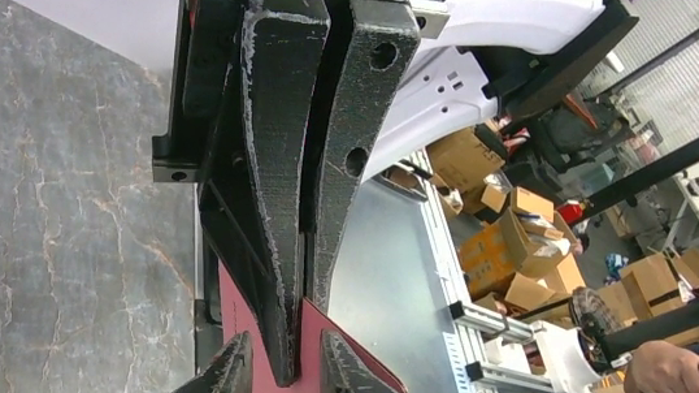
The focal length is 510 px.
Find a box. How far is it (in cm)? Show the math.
Pixel: (460, 158)
Edge pixels: (443, 179), (480, 140)
Apparent span = √((480 - 443)² + (179 - 140)²) = 54 px
Physical span ≈ 28.7 cm
Depth = focal length · physical span / apparent span = 510 · 28.7 / 54 = 271.1 cm
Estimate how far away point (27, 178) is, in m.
0.488
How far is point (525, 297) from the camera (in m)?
2.517
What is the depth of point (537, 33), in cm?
36.0
